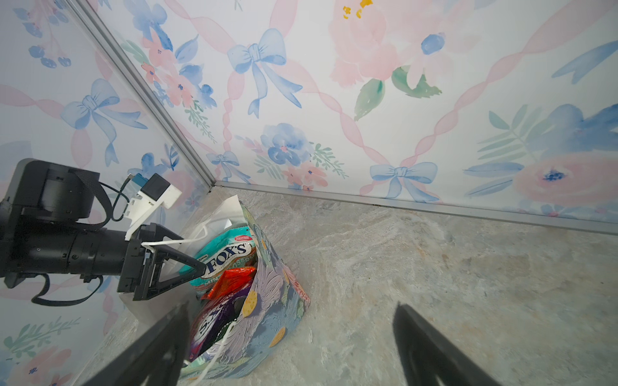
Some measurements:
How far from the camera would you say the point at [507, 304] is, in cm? 36.9 cm
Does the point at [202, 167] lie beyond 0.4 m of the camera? Yes
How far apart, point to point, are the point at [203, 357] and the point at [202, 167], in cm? 70.8 cm
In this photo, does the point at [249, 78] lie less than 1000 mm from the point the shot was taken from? Yes
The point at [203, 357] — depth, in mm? 227 mm
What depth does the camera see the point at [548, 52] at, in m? 0.297 m
